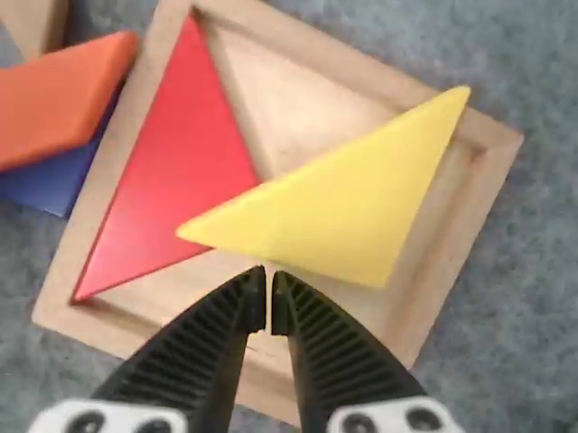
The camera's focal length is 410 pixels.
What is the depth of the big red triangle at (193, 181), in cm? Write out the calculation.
True size ≈ 3.6 cm
Edge pixels: (131, 156), (231, 197)
Size in the image = √((231 - 131)² + (197 - 156)²) = 108 px
Distance = focal length × true size / size in the image = 410 × 3.6 / 108 = 13.7 cm
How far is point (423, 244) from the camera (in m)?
0.146
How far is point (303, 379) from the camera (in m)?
0.089
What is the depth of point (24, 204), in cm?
13.5
